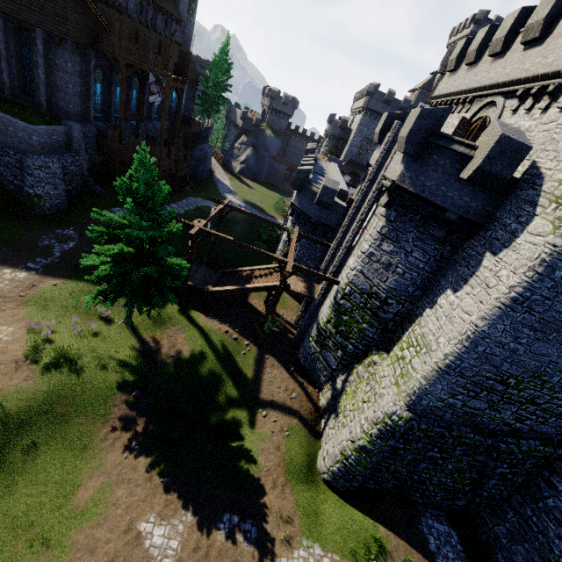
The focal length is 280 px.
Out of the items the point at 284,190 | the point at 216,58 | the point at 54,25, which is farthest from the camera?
the point at 284,190

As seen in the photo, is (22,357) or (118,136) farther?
(118,136)

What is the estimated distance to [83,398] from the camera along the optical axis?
13820 mm

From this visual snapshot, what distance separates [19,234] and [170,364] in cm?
1563

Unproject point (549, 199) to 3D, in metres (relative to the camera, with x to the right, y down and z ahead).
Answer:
(9.30, -2.82, 9.74)

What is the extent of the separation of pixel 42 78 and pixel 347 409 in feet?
110

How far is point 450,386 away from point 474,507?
7.88m

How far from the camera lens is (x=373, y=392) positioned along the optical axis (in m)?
14.8

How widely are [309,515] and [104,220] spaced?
16.9 meters

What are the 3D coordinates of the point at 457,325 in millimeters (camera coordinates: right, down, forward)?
(7347, 1851, 11727)

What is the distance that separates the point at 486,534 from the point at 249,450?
12.6 meters

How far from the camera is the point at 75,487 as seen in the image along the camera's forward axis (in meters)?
11.6

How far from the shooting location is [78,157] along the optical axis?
2486 cm

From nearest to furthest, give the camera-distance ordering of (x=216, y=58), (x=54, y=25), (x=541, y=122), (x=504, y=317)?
(x=504, y=317) → (x=541, y=122) → (x=54, y=25) → (x=216, y=58)

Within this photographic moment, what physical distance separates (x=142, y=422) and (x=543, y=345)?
1792cm

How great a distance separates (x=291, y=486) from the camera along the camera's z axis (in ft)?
45.4

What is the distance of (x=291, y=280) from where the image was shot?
70.4 feet

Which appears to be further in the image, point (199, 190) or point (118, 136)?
point (199, 190)

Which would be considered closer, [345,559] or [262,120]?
[345,559]

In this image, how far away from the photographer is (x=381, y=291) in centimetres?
1555

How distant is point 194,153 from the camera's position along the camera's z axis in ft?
148

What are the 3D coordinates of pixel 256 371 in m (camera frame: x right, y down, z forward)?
(-1.60, 6.01, 18.59)

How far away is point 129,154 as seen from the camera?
27.0 metres
